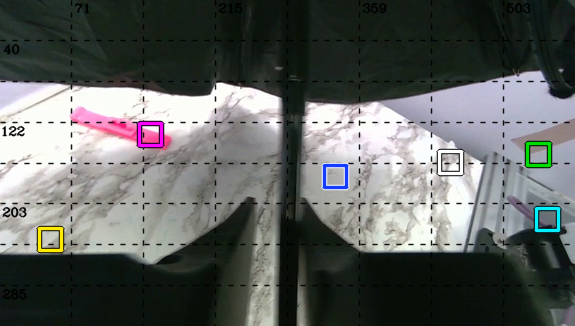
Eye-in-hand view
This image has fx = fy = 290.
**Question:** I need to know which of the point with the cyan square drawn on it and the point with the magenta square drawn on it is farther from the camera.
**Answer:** The point with the cyan square drawn on it

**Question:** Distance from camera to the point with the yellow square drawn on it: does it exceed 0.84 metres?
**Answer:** No

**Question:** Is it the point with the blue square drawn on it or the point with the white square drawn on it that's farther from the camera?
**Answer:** The point with the white square drawn on it

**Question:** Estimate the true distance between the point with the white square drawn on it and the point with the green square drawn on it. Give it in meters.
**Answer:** About 0.174 metres

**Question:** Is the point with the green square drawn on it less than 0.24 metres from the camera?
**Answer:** No

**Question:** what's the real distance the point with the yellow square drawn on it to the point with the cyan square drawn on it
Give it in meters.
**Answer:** About 0.830 metres

